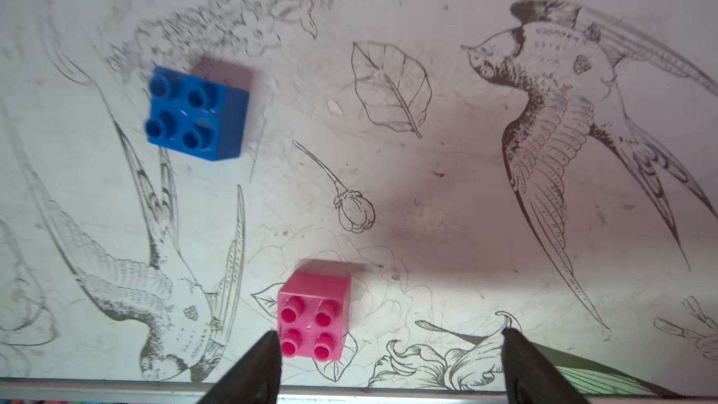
To get the blue brick seen at (195, 112) sliding away from the loose pink brick seen at (313, 319), which side of it do I hit, right or left, camera view?
right

If this photo were printed on thin paper and viewed through the back against a light, would the loose pink brick seen at (313, 319) appear to the right or left of the blue brick seen at (195, 112)?
left

